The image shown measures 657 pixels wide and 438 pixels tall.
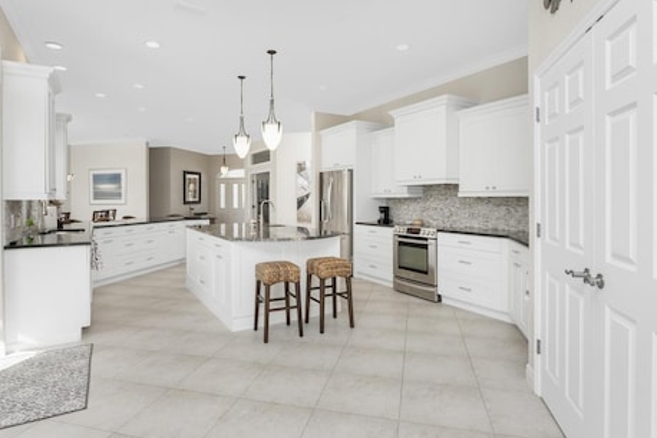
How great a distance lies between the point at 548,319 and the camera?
2453 mm

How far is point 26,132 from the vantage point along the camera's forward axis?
3.22 metres

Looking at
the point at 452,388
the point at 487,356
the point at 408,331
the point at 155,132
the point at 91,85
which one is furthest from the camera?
the point at 155,132

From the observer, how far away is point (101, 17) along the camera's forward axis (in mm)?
3329

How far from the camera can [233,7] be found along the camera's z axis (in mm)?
3222

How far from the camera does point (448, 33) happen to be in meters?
3.95

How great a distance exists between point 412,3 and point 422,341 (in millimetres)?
2938

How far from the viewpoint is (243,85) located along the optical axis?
17.7 ft

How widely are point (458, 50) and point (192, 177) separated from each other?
8.60 meters

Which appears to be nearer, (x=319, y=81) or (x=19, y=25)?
(x=19, y=25)

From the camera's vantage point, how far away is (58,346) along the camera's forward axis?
3.37 meters

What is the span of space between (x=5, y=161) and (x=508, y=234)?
4.92 metres

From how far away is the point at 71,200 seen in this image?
946 centimetres

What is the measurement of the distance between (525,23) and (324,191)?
372 cm

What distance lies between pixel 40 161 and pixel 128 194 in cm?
652

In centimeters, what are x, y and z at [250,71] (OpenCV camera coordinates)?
(-99, -186, 481)

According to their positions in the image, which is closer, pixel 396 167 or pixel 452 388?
pixel 452 388

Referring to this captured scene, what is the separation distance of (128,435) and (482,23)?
4262mm

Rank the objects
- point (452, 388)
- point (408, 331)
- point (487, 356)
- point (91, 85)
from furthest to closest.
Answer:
point (91, 85) > point (408, 331) > point (487, 356) > point (452, 388)

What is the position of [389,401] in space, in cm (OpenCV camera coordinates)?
(38, 114, 257)

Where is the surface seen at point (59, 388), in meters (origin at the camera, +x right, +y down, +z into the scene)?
(-1.83, 1.14, 2.64)

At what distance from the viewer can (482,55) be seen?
4543 millimetres

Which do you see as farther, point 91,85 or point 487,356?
point 91,85
